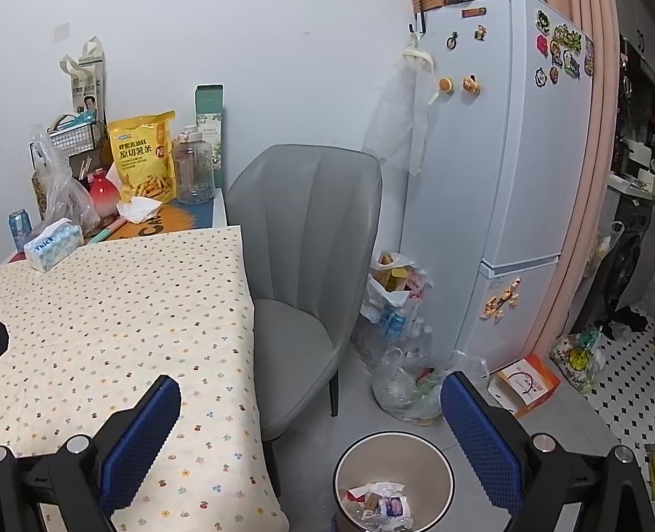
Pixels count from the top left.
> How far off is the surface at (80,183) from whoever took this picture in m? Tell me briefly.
Around 0.732m.
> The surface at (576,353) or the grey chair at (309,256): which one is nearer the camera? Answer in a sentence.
That would be the grey chair at (309,256).
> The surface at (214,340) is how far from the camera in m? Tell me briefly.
About 0.413m.
